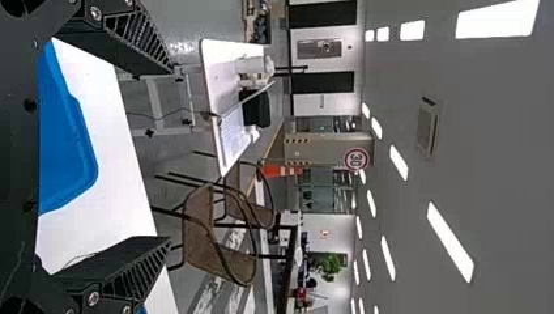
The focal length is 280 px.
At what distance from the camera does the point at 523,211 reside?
2.260 metres

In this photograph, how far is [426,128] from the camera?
411.4cm

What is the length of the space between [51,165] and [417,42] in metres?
5.224

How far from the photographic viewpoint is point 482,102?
9.113 ft

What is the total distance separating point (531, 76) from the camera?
215.6cm

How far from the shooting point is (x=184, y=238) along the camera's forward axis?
1525mm

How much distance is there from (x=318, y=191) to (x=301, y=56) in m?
5.203

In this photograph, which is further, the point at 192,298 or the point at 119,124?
the point at 192,298

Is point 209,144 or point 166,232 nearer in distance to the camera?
point 166,232

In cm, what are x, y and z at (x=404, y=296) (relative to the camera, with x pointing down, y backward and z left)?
(263.5, -525.9, -238.1)

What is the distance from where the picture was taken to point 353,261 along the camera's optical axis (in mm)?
9887

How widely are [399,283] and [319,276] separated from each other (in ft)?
15.233

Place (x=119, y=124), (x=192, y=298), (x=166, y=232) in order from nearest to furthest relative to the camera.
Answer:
(x=119, y=124), (x=166, y=232), (x=192, y=298)

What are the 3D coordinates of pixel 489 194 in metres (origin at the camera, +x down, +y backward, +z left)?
(0.371, -2.704, -2.047)

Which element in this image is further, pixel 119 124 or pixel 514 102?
pixel 514 102

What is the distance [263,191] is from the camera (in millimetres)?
5562

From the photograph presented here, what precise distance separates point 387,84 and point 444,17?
110.68 inches

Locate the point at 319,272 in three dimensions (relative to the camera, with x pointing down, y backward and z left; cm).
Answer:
(403.9, -973.7, -145.3)

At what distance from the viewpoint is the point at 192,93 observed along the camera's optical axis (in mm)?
2459

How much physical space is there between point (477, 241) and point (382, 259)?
444.8 cm

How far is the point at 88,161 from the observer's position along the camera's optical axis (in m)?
0.387

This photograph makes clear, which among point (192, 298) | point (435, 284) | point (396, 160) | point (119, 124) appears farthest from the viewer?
point (396, 160)

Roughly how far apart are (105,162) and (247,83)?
1182 millimetres
